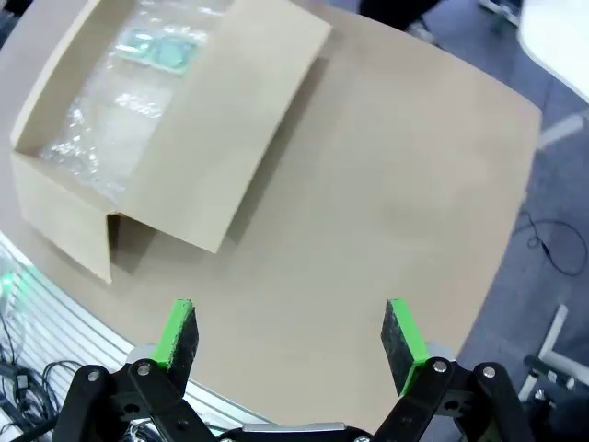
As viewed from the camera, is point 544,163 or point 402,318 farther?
point 544,163

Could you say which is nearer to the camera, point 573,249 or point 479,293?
point 479,293

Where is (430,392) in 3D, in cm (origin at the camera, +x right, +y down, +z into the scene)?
(4.1, 4.7, 8.4)

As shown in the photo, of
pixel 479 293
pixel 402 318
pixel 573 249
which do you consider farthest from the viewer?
pixel 573 249

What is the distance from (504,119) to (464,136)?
7.1 centimetres

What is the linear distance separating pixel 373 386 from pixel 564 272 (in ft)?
3.89

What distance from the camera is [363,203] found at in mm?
426

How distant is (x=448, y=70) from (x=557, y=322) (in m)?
1.20

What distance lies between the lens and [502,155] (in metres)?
0.38

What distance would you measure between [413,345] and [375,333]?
316 mm

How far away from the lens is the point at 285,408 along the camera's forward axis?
1.401 ft

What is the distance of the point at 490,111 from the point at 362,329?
13.53 inches

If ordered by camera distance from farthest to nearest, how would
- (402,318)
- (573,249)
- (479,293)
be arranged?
(573,249) > (479,293) > (402,318)

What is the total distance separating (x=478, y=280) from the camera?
37.1 centimetres

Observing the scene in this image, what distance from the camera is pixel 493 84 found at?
0.39m

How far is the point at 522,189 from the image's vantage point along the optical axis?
0.36 m

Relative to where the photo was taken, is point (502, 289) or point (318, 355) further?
point (502, 289)

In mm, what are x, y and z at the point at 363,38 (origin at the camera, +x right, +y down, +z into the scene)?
(114, -297, 451)

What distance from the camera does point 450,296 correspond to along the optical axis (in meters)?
0.38

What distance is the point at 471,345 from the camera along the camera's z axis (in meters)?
1.11

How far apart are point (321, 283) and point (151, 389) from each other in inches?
14.12

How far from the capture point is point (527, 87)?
42.34 inches

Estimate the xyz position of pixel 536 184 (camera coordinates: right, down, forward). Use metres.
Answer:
(0.995, -0.189, 1.091)
